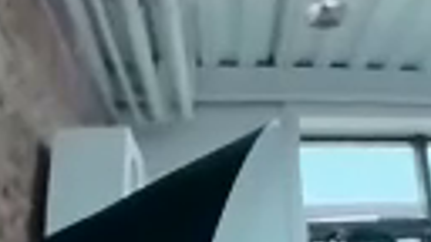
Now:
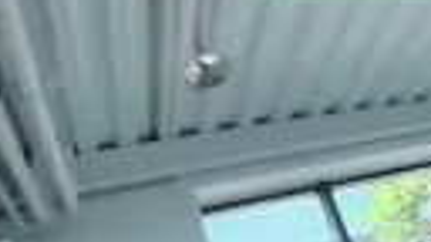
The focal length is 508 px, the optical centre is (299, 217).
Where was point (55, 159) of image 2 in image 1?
[179, 67]
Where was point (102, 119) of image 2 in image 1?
[227, 38]
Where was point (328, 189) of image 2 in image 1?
[423, 143]
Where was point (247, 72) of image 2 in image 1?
[365, 20]
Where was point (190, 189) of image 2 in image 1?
[294, 117]
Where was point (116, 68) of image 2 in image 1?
out of view
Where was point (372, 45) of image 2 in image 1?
out of view
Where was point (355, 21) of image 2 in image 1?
out of view
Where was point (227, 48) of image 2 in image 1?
out of view
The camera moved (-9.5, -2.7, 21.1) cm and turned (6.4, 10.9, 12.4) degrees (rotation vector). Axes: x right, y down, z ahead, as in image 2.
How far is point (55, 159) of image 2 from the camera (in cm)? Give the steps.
Same point in image 1: (179, 67)
Lens distortion: too large to triangulate
Estimated depth ≈ 204.9 cm
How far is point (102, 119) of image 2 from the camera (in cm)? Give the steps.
Same point in image 1: (227, 38)
Lens distortion: too large to triangulate
Estimated depth ≈ 259.2 cm
